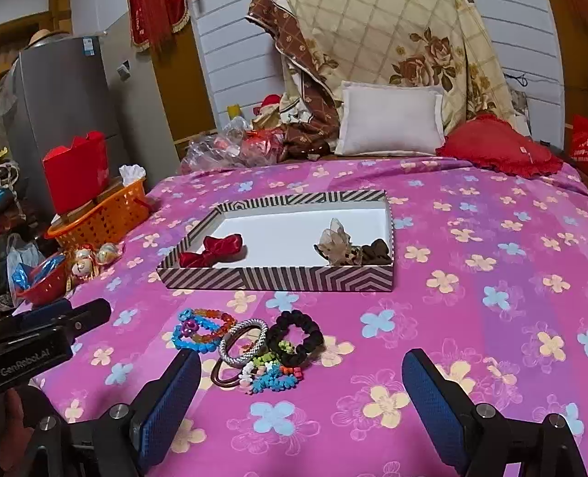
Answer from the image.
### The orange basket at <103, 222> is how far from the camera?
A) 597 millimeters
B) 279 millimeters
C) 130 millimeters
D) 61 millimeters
A

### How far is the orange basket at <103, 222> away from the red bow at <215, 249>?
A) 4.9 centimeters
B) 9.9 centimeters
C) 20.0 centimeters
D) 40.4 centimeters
D

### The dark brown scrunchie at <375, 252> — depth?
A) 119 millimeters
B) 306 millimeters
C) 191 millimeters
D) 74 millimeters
B

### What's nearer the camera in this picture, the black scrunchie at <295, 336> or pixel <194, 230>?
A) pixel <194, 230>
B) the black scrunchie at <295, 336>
B

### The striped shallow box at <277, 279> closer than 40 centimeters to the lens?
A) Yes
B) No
A

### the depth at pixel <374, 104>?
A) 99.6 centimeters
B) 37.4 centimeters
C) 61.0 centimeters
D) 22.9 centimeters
A

